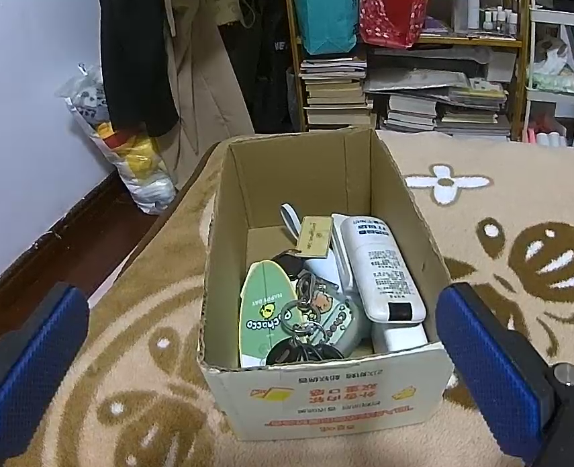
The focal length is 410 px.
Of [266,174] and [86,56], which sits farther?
[86,56]

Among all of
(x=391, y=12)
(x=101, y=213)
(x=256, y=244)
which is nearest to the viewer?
(x=256, y=244)

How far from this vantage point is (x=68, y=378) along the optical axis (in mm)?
326

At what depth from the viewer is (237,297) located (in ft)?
1.110

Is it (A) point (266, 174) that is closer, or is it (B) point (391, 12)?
(A) point (266, 174)

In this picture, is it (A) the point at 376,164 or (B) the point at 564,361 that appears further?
(A) the point at 376,164

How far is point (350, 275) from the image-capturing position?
32.3cm

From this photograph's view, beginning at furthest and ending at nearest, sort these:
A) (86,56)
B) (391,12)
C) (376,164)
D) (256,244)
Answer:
(86,56), (391,12), (256,244), (376,164)

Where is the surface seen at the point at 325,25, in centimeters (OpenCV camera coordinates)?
(11.0, -54.9, 100.6)

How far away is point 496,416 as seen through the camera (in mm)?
77

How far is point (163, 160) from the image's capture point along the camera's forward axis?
1166 mm

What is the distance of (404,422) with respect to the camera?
265 mm

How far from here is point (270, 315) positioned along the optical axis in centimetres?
32.5

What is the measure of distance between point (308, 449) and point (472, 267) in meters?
0.224

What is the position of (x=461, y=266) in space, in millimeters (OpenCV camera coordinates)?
(167, 36, 374)

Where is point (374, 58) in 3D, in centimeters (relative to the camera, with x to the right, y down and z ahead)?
(26.6, -51.1, 113.3)

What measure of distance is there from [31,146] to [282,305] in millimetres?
996

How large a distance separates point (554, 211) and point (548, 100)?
2.588ft

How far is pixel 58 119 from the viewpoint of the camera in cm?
103.9

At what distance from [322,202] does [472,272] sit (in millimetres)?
170

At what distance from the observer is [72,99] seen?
97.2 centimetres

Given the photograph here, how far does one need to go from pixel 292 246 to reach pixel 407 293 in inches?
6.75

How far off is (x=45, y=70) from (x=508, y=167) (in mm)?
1132
